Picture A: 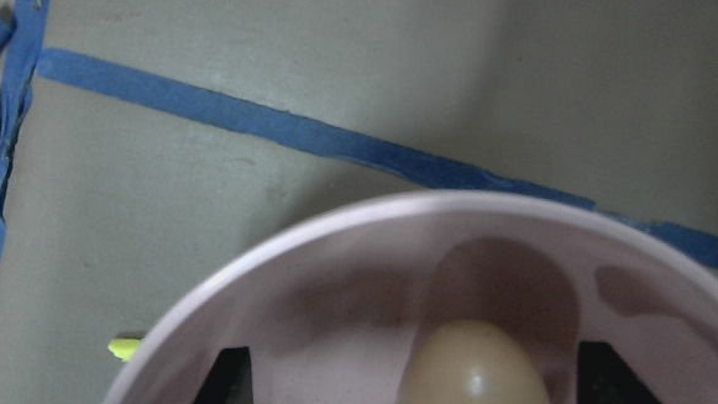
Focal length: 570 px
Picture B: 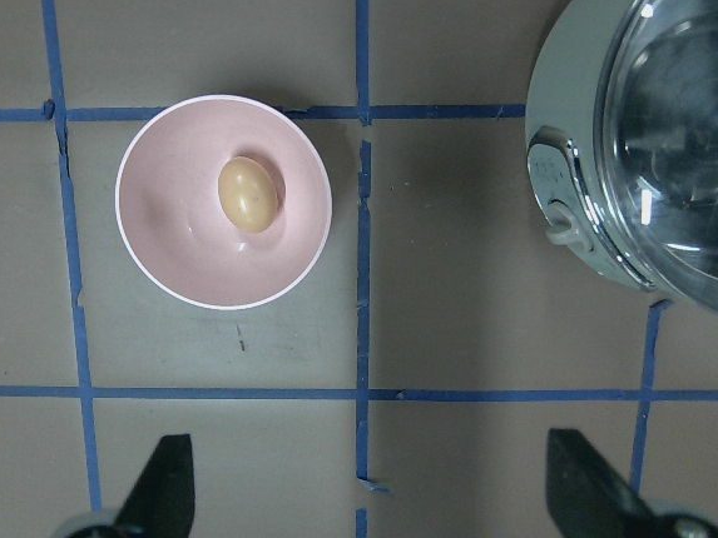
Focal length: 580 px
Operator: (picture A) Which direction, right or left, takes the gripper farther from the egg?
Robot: Left
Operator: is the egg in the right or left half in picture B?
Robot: Left
